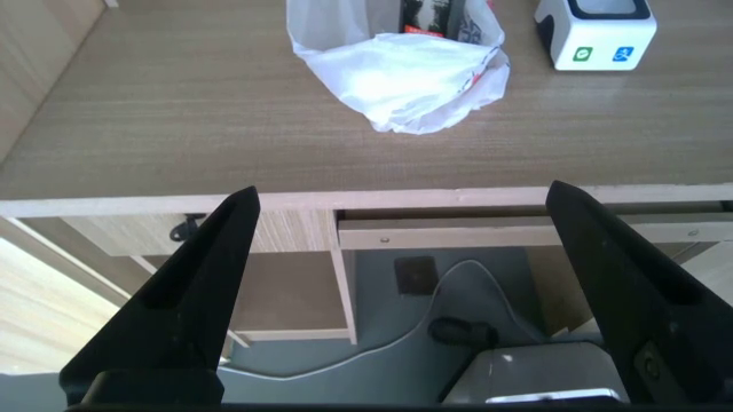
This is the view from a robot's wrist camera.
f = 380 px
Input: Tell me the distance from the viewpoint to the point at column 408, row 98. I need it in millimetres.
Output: approximately 341 mm
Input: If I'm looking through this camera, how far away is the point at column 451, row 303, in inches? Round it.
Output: approximately 38 in
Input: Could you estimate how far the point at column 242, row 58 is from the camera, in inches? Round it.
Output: approximately 17 in
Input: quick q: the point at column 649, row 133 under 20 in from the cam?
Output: yes
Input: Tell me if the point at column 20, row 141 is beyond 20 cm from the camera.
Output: yes
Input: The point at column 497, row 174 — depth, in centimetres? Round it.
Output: approximately 35 cm
